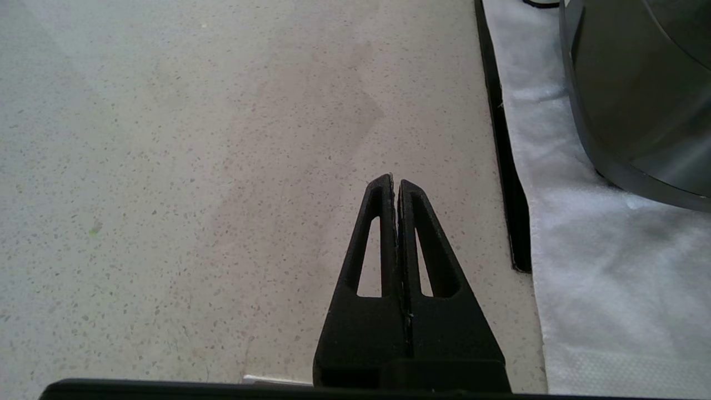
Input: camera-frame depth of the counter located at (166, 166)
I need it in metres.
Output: about 0.327 m
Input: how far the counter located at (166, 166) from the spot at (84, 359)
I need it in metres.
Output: about 0.164 m
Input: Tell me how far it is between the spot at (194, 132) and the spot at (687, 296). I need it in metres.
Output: about 0.451 m
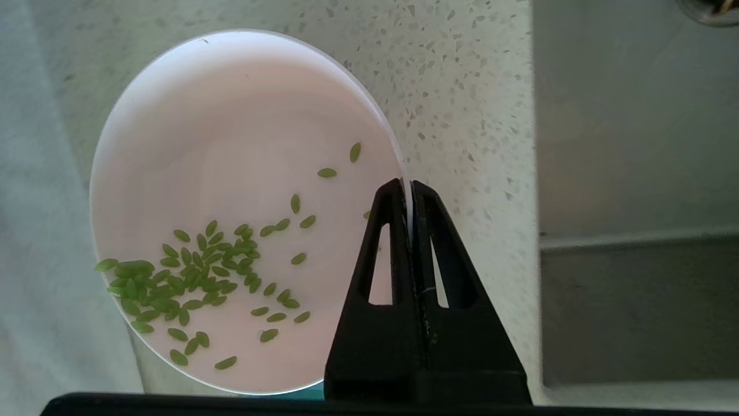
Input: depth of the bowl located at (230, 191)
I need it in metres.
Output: about 0.177 m
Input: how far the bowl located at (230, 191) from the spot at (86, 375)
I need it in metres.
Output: about 0.183 m
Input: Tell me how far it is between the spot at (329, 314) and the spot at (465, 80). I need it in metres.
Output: about 0.134 m
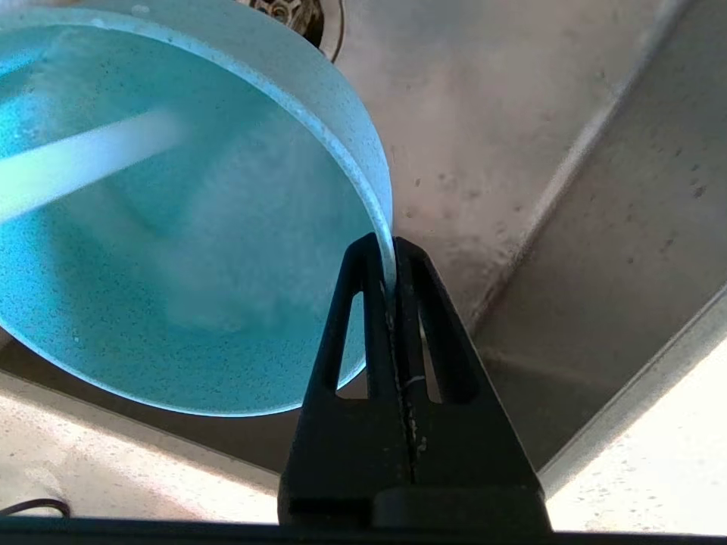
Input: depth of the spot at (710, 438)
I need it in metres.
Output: about 0.248 m
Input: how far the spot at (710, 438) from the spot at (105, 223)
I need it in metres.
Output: about 0.290 m
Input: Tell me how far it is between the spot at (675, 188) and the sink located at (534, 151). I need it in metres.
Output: about 0.132 m
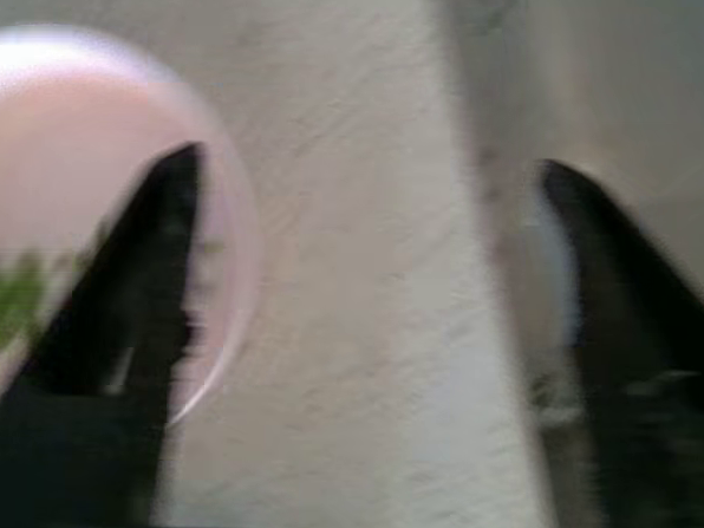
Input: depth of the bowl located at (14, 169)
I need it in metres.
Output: about 0.243 m
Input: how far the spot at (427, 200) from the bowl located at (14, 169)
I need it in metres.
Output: about 0.138 m
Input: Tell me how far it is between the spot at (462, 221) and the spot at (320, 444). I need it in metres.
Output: about 0.091 m
